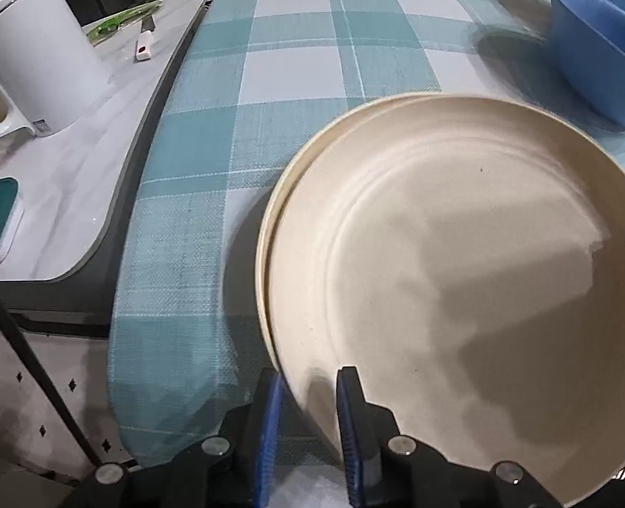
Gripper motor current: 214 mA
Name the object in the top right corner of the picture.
a blue bowl or basin
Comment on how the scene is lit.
The scene is lit indoors, with visible shadows falling across it.
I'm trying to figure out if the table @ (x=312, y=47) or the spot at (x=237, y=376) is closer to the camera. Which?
The spot at (x=237, y=376) is closer to the camera.
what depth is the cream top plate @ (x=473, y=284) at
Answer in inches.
Around 5.9 in.
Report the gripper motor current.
214 mA
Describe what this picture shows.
A gripper with two blue-lined fingers is at the edge of two stacked cream plates on a teal and white checked tablecloth, with a blue container nearby and a pale marbled surface to the left.
